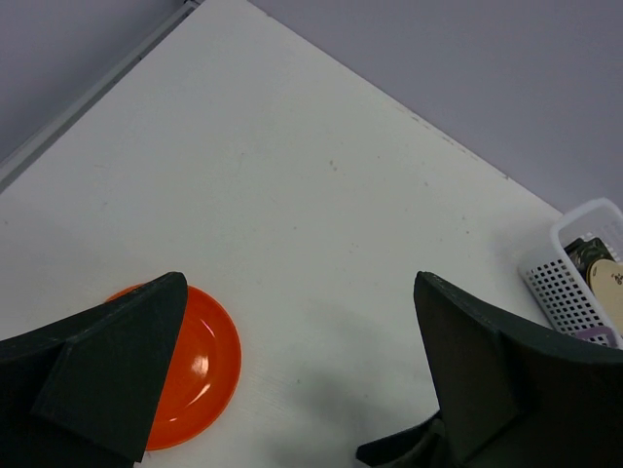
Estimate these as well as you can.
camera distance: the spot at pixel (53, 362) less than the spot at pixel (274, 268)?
yes
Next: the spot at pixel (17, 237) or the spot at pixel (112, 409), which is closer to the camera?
In the comparison between the spot at pixel (17, 237) and the spot at pixel (112, 409), the closer to the camera is the spot at pixel (112, 409).
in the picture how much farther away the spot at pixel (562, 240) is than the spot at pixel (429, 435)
The range offset of the spot at pixel (562, 240) beyond the spot at pixel (429, 435) is 33.5 centimetres.
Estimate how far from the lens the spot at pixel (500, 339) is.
In this image, the depth of the spot at pixel (500, 339) is roughly 8.2 centimetres.
